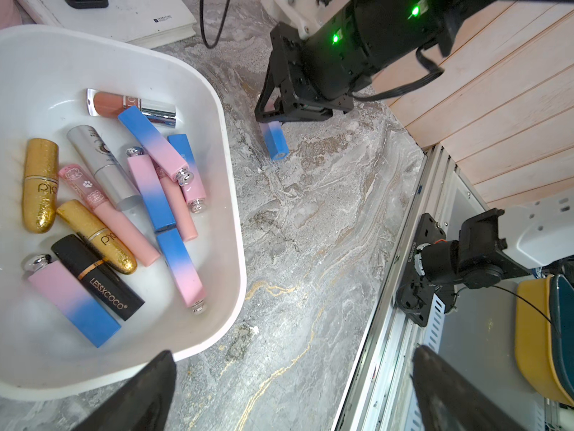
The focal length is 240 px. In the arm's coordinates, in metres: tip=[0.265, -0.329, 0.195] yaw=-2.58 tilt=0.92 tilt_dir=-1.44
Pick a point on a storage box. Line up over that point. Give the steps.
Storage box: at (233, 238)
Going straight down, the gripper lands at: (225, 334)
Offset right in the picture ~ 0.002 m
Offset up in the picture ~ 0.074 m
Picture right, in the arm's axes = (cos(yaw), sin(yaw)) = (cos(-2.58), sin(-2.58)) = (-0.846, -0.533)
Picture up, in the arm's axes = (-sin(yaw), cos(yaw)) = (0.533, -0.846)
Move = offset right * picture right + offset up * picture up = 0.002 * (-0.846, -0.533) + 0.074 * (0.533, -0.846) = (0.038, -0.064) m
Goal = tip + move = (0.265, -0.329) + (0.038, -0.064) = (0.303, -0.393) m
Length of the move = sqrt(0.038**2 + (-0.064)**2) = 0.074 m
Lined up already (within 0.02 m)? 0.074 >= 0.02, so no
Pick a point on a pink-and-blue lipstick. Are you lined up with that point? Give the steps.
Pink-and-blue lipstick: at (276, 145)
Going straight down, the gripper lands at: (225, 334)
Offset right in the picture ~ 0.056 m
Offset up in the picture ~ 0.206 m
Picture right, in the arm's axes = (cos(yaw), sin(yaw)) = (cos(-2.58), sin(-2.58)) = (-0.846, -0.533)
Picture up, in the arm's axes = (-sin(yaw), cos(yaw)) = (0.533, -0.846)
Move = offset right * picture right + offset up * picture up = 0.056 * (-0.846, -0.533) + 0.206 * (0.533, -0.846) = (0.062, -0.204) m
Goal = tip + move = (0.265, -0.329) + (0.062, -0.204) = (0.327, -0.533) m
Length of the move = sqrt(0.062**2 + (-0.204)**2) = 0.213 m
Lined up (within 0.02 m)? 0.213 >= 0.02, so no
